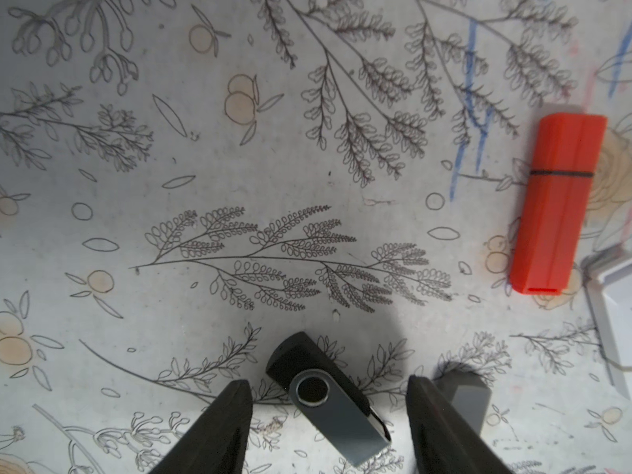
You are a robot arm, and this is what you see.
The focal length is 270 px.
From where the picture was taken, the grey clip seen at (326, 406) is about 9.2 centimeters away.
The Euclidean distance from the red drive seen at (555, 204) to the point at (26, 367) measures 19.1 centimeters.
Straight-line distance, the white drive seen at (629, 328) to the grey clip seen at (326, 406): 11.1 centimeters.
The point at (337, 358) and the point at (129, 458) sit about 9.3 centimeters from each other.
